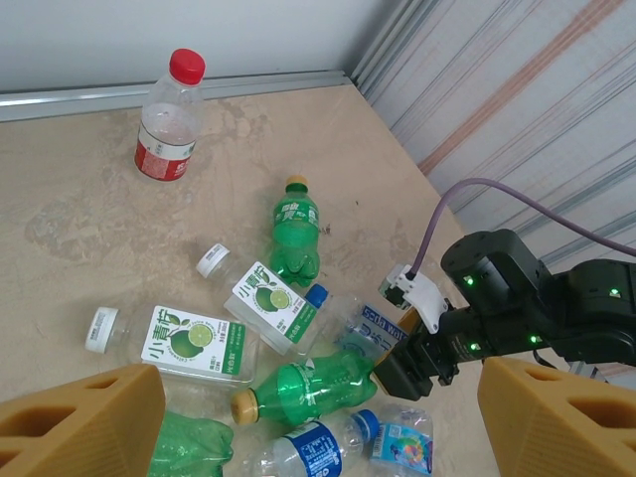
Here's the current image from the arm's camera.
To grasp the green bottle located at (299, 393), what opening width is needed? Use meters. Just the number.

0.055

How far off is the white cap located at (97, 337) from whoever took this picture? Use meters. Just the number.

0.337

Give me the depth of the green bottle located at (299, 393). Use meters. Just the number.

0.382

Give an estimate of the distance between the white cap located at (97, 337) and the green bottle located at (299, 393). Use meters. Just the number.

0.193

